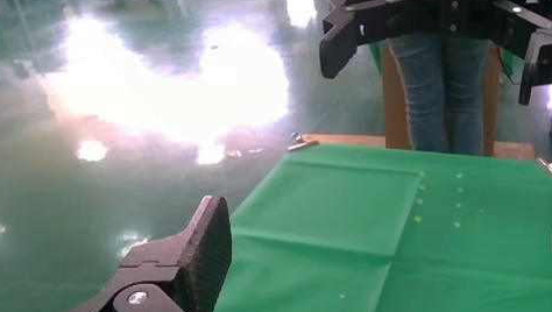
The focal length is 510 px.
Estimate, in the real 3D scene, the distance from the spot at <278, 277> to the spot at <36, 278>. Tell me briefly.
I'd say 1574 millimeters.
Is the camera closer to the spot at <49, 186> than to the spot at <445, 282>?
no
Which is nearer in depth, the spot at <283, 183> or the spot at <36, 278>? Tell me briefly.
Looks like the spot at <283, 183>.
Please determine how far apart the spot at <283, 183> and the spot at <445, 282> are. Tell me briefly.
Estimated: 395 millimeters.
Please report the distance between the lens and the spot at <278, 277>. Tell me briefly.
Estimated at 801 millimeters.
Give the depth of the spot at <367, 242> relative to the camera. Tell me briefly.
Roughly 859 millimeters from the viewpoint.
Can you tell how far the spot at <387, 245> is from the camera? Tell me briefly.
847 millimeters from the camera.
